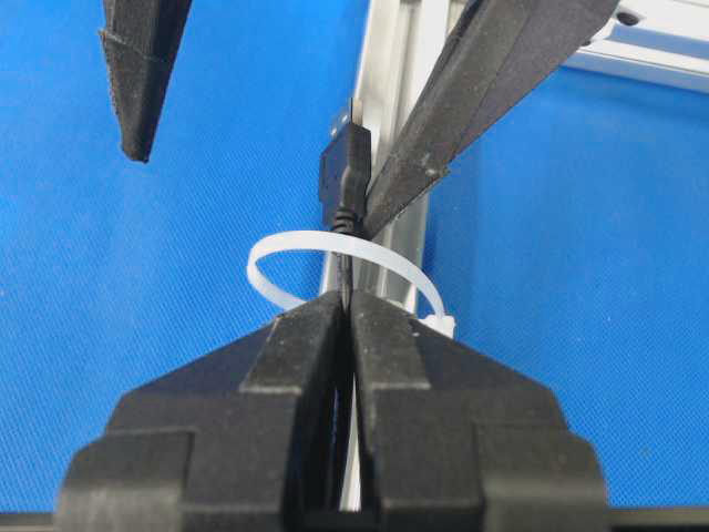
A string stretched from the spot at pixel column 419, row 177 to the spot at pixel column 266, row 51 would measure 16.6 cm.
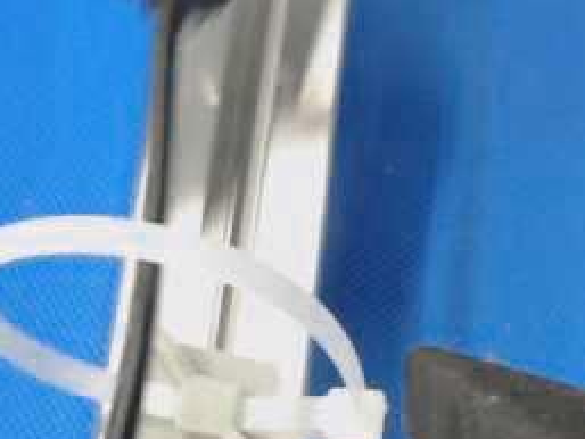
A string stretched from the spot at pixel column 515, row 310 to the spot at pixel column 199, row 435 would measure 7.6 cm.
